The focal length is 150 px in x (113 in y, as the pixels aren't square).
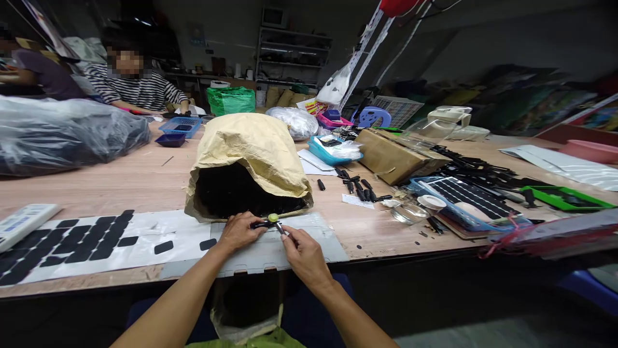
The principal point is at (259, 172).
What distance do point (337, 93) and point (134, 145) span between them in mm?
1298

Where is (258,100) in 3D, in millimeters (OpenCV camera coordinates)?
(-37, -2431, 3801)

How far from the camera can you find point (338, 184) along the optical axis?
2.074 feet

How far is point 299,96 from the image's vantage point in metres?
2.802

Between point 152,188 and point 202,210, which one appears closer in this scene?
point 202,210

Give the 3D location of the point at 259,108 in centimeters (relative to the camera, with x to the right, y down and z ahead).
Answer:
(-1.4, -223.0, 393.3)

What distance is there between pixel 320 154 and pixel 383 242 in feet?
1.728

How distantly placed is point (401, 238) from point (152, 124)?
57.16 inches

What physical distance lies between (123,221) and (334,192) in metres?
0.699

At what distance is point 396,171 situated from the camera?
2.011 ft

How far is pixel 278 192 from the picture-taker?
1.380ft

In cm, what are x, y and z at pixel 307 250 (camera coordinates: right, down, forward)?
(9.1, 19.8, 29.1)

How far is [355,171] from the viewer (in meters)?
0.731

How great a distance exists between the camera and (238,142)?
0.372m

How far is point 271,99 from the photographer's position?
357.1 cm

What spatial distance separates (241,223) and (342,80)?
1.310m

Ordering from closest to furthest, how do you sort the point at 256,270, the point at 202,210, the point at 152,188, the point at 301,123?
the point at 256,270 → the point at 202,210 → the point at 152,188 → the point at 301,123

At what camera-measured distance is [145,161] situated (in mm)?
661

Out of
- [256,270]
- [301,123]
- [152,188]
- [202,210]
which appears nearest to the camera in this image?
[256,270]

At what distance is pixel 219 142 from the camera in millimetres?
338

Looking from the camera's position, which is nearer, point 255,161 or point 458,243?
point 255,161

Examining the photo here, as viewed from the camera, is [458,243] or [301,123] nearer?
[458,243]

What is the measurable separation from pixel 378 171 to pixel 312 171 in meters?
0.299
